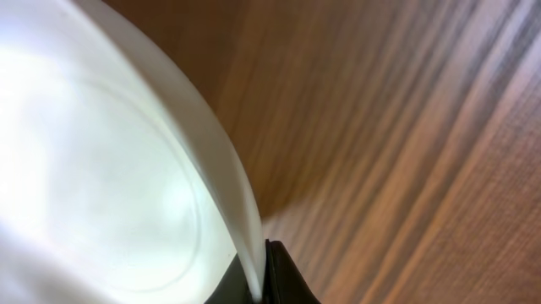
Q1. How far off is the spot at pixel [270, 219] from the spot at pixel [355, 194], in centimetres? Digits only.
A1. 5.6

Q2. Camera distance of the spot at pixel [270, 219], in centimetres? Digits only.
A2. 17.9

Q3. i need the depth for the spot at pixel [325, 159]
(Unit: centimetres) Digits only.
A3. 16.3

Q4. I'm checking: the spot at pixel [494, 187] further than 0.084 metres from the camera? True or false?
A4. True.

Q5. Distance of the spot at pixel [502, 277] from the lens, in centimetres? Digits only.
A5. 16.0

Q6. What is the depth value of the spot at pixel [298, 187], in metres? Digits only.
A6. 0.170

